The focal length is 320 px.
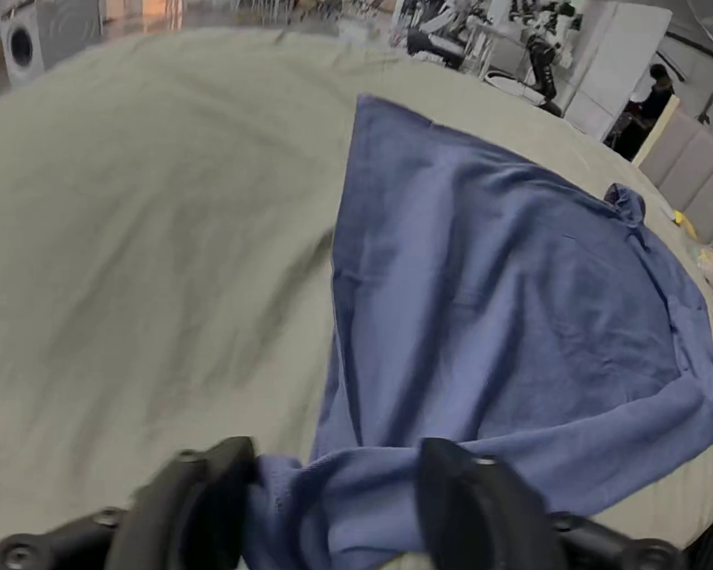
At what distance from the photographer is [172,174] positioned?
212 millimetres

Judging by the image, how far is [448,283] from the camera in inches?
7.71

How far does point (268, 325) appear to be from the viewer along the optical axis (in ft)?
0.51

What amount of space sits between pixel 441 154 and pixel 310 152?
14.2 cm

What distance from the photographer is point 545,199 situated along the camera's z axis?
13.24 inches

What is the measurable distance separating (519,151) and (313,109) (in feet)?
1.02

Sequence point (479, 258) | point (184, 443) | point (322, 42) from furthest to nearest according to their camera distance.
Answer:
point (322, 42) > point (479, 258) > point (184, 443)

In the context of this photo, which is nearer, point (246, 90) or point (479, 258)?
point (479, 258)

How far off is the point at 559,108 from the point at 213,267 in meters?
3.07

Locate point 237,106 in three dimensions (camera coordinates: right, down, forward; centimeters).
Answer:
(-12.8, -20.0, 30.2)

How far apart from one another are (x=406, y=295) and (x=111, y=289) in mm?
170

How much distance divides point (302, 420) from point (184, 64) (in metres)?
0.57

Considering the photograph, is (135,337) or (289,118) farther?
(289,118)

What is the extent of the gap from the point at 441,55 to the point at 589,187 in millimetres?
3561

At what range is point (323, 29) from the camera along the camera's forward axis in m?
3.75

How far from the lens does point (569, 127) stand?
79.5 cm

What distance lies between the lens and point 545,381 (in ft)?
0.57

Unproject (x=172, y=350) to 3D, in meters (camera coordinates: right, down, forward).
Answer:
(-0.089, 0.031, 0.134)

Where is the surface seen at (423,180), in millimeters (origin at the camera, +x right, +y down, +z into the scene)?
(59, -92, 267)

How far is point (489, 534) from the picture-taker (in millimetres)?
54

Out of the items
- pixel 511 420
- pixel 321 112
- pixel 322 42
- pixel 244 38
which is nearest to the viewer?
pixel 511 420

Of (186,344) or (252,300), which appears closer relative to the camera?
(186,344)

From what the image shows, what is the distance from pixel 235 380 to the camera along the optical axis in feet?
0.44
